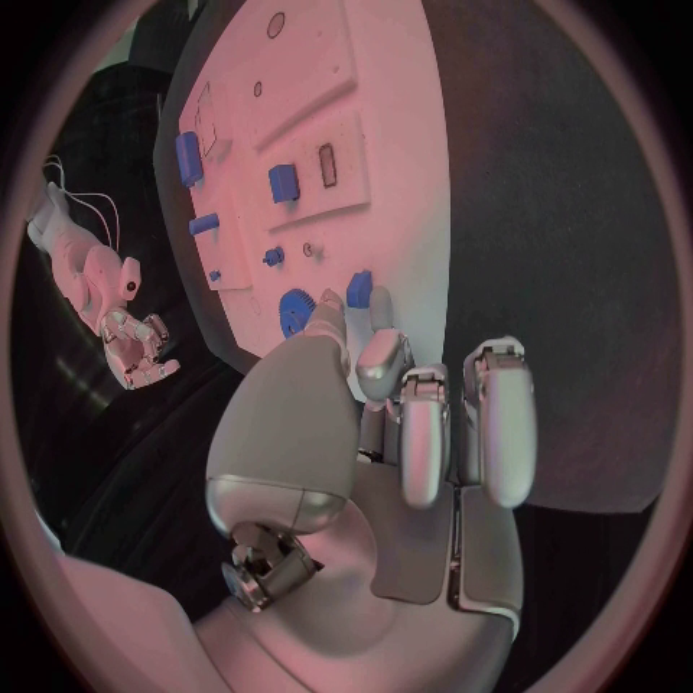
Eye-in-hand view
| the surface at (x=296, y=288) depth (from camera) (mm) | 202 |
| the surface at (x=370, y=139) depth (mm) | 100 |
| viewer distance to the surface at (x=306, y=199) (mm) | 137 |
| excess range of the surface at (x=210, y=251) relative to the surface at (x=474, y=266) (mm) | 148 |
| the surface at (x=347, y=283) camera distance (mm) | 164 |
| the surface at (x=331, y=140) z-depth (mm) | 106 |
